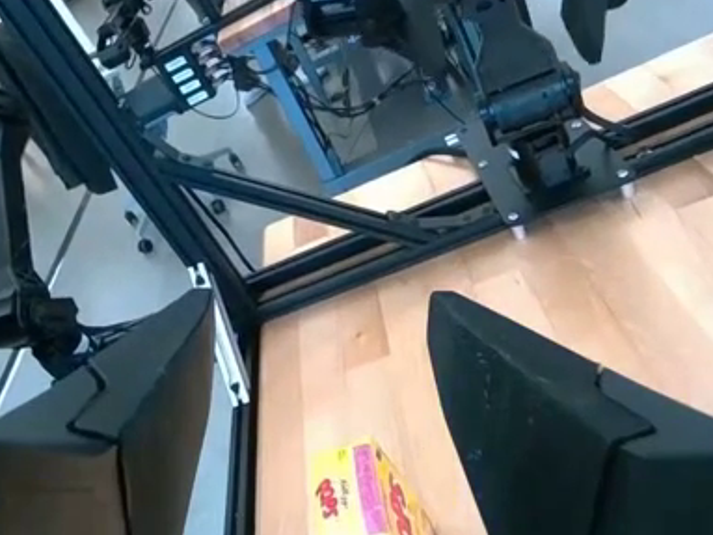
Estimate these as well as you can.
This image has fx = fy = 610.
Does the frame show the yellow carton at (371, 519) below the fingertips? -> yes
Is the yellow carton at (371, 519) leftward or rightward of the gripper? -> right
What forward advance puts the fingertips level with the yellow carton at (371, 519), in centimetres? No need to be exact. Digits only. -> 15
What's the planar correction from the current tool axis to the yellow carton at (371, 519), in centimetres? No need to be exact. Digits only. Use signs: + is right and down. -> 4, 21
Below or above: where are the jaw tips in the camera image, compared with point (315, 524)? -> above
